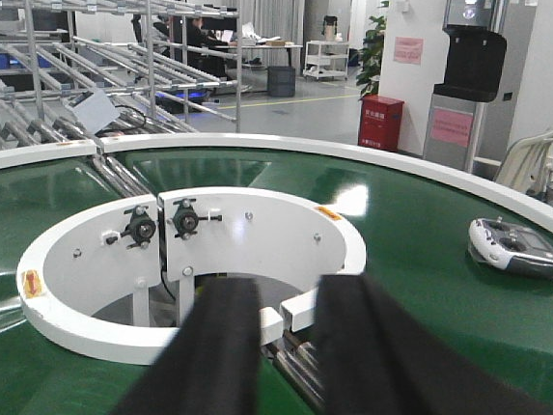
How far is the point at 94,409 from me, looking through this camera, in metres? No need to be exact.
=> The point at 94,409 sits about 0.61 metres away.
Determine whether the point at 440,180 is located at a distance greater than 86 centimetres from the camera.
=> yes
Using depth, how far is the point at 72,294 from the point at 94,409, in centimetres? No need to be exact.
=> 39 centimetres or so.
